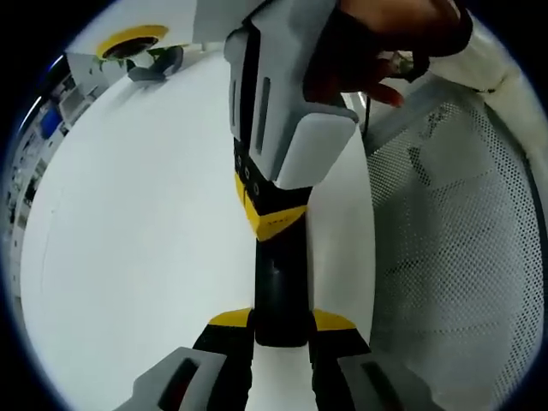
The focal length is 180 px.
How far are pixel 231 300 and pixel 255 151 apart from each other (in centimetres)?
11.2

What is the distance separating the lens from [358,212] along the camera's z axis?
163 millimetres

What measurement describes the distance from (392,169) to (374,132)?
0.057 metres

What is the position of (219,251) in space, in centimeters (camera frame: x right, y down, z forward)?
(-5.2, 2.6, 14.2)

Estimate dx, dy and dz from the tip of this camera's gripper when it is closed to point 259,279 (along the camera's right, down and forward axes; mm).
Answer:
(-15, -7, 1)

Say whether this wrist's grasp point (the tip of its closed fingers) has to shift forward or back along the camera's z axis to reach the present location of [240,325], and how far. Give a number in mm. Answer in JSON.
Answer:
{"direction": "back", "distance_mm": 42}

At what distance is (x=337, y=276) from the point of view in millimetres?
140

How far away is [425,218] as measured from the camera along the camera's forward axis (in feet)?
0.474

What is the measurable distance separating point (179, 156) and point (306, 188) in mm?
175

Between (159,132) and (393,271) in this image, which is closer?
(393,271)

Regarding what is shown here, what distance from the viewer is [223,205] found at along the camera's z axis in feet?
0.518

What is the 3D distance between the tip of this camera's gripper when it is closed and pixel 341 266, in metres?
0.056

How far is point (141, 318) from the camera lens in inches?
4.33

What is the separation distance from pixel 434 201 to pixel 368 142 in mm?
125

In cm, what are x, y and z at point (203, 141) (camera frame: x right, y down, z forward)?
(-9.5, -9.3, 18.8)

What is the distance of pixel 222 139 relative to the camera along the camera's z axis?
0.622 ft

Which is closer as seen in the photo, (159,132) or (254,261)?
(254,261)

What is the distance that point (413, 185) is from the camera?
0.536 feet

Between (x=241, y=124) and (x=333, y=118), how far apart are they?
0.054 metres

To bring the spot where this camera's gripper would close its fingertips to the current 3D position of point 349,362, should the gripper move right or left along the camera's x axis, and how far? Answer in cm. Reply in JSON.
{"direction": "right", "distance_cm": 2.9}

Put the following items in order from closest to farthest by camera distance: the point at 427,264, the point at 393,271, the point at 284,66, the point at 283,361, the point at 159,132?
1. the point at 284,66
2. the point at 283,361
3. the point at 427,264
4. the point at 393,271
5. the point at 159,132

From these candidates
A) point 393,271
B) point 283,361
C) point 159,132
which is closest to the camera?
point 283,361

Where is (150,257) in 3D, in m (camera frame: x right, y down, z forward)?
(-0.124, 0.035, 0.134)

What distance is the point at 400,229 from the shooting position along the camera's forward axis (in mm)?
175

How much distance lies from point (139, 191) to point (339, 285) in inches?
9.07

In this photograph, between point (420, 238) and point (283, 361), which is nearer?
point (283, 361)

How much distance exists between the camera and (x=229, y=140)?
18.9cm
